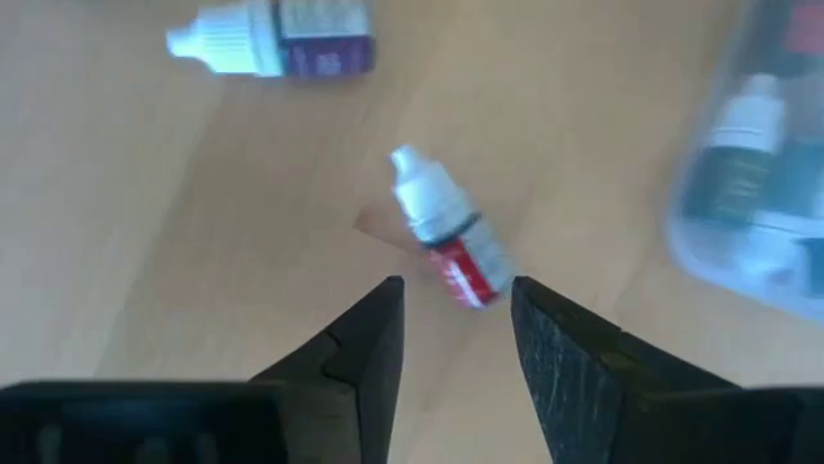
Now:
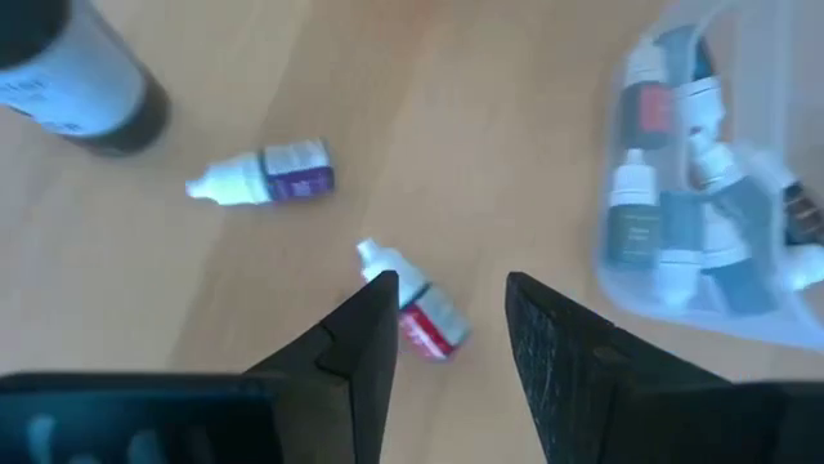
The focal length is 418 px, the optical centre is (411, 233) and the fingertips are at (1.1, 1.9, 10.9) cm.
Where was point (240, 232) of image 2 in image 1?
[238, 114]
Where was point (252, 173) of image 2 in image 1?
[262, 31]
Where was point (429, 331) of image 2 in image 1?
[468, 273]
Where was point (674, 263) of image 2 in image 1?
[769, 228]
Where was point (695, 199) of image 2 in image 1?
[821, 152]
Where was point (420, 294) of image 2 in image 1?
[465, 226]
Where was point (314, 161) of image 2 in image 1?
[351, 26]
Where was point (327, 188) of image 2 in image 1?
[361, 69]
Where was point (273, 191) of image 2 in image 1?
[288, 62]
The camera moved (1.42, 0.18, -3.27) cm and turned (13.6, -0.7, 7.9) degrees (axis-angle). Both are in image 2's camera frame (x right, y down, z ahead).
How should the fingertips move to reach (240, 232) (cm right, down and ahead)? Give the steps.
Same point in image 1: (238, 114)
Lens distortion: small
Without the rotation = (238, 114) rotated by (-13.6, 0.7, -7.9) degrees = (242, 240)
Disparity in y = 240 - 232 = 8 px, too small to triangulate
Depth ≈ 14.8 cm
Right of the camera = (x - centre x) · depth / focal length = (240 - 411) · 14.8 / 418 = -6.1 cm
Down from the camera = (y - centre y) · depth / focal length = (232 - 233) · 14.8 / 418 = 0.0 cm
From the fingertips = (right, down, depth) - fingertips = (-6.1, 0.0, 14.8) - (1.1, 1.9, 10.9) = (-7.2, -1.9, 3.9) cm
Between the fingers? no
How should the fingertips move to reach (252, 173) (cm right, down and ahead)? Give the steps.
Same point in image 1: (262, 31)
Lens distortion: small, but the parallax is too slight for a reliable depth
Depth ≈ 13.6 cm
Right of the camera = (x - centre x) · depth / focal length = (252 - 411) · 13.6 / 418 = -5.2 cm
Down from the camera = (y - centre y) · depth / focal length = (173 - 233) · 13.6 / 418 = -2.0 cm
From the fingertips = (right, down, depth) - fingertips = (-5.2, -2.0, 13.6) - (1.1, 1.9, 10.9) = (-6.3, -3.9, 2.7) cm
Between the fingers? no
